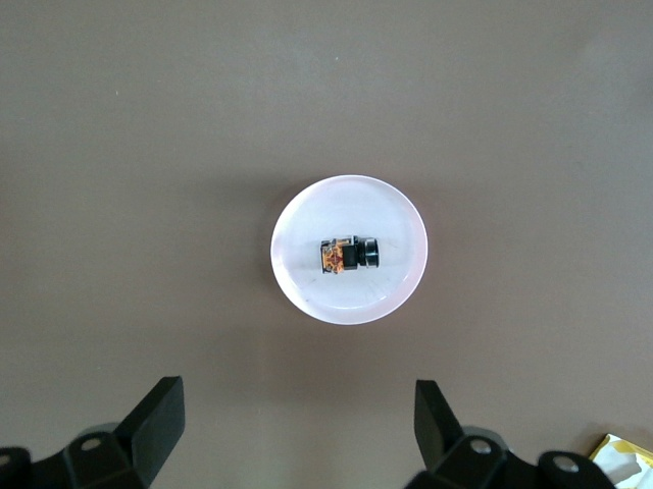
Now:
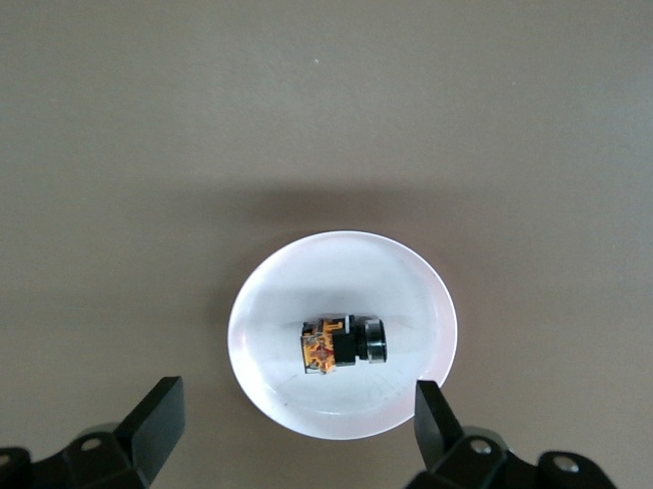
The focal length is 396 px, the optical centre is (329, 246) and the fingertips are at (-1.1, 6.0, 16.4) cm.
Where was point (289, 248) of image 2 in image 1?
[313, 187]
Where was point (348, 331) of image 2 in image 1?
[353, 244]
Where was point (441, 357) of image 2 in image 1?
[416, 268]
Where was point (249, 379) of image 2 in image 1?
[284, 280]
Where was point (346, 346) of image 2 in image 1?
[351, 254]
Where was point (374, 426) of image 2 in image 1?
[369, 316]
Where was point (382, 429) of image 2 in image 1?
[374, 318]
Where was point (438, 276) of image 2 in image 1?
[416, 211]
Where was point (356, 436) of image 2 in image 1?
[356, 322]
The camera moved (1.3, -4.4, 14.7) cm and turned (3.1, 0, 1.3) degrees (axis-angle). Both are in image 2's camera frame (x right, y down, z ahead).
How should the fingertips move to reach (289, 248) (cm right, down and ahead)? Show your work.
In image 1: (313, 187)
Lens distortion: small
Corrected for the turn = (313, 187) rotated by (-3.1, 0, -1.3) degrees = (312, 209)
Parallax in y = 209 - 248 = -39 px
Pixels from centre = 209 - 246 = -37 px
Depth = (focal length * move down - pixels from centre * move ahead) / parallax = (396 * (-4.4) - (-37) * 14.7) / (-39) = (-1742.4 - (-543.9)) / (-39) = -1198.5 / (-39) = 30.7 cm
Right of the camera = (x - centre x) * depth / focal length = (289 - 329) * 30.7 / 396 = -3.1 cm
Down from the camera = (y - centre y) * depth / focal length = (248 - 246) * 30.7 / 396 = 0.2 cm
Offset = (right, down, depth) - fingertips = (-3.1, 0.2, 30.7) - (-1.1, 6.0, 16.4) = (-2.0, -5.8, 14.3) cm
Between the fingers? no
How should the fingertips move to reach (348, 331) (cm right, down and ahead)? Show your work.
In image 1: (353, 244)
Lens distortion: small
Corrected for the turn = (353, 244) rotated by (-3.1, 0, -1.3) degrees = (353, 265)
Parallax in y = 265 - 331 = -66 px
Pixels from centre = 265 - 246 = 19 px
Depth = (focal length * move down - pixels from centre * move ahead) / parallax = (396 * (-4.4) - 19 * 14.7) / (-66) = (-1742.4 - 279.3) / (-66) = -2021.7 / (-66) = 30.6 cm
Right of the camera = (x - centre x) * depth / focal length = (348 - 329) * 30.6 / 396 = 1.5 cm
Down from the camera = (y - centre y) * depth / focal length = (331 - 246) * 30.6 / 396 = 6.6 cm
Offset = (right, down, depth) - fingertips = (1.5, 6.6, 30.6) - (-1.1, 6.0, 16.4) = (2.6, 0.6, 14.2) cm
Between the fingers? no
